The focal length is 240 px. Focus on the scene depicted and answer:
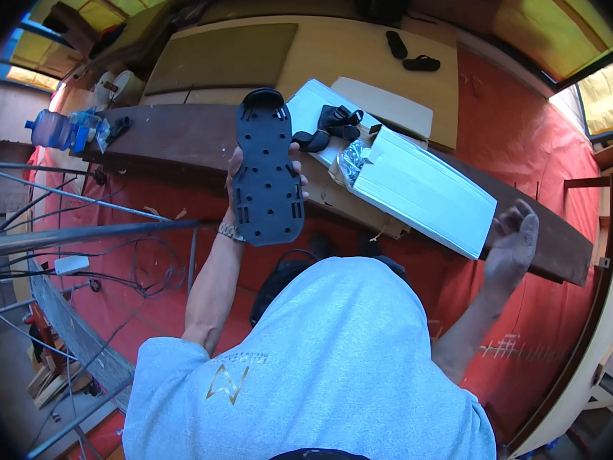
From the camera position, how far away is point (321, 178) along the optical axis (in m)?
0.506

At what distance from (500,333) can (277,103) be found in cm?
216.2

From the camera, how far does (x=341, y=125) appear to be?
0.440m

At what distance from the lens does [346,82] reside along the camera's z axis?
0.520 metres

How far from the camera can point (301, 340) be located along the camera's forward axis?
256 millimetres

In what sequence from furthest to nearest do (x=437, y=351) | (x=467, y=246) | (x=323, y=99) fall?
(x=323, y=99), (x=467, y=246), (x=437, y=351)

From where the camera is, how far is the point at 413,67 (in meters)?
1.081

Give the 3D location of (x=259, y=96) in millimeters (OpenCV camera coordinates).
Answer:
(-91, -255, 392)

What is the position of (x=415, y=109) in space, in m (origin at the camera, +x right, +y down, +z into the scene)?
(0.275, -0.308, 0.495)

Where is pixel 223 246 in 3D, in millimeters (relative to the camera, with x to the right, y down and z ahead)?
(-160, 31, 434)

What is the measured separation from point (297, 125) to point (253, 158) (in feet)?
0.456

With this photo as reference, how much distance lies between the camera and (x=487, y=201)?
404 millimetres

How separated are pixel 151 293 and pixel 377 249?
123.2 cm

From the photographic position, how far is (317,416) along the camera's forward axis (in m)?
0.159

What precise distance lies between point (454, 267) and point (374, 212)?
4.017ft

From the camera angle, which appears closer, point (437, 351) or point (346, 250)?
point (437, 351)

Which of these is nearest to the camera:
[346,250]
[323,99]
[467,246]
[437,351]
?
[437,351]

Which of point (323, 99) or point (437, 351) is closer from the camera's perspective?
point (437, 351)

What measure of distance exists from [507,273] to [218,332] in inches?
20.55

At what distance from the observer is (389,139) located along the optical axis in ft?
1.388

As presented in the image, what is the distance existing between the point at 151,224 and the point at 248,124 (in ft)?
1.736

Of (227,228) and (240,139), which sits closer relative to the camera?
(240,139)

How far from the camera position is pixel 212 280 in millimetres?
412
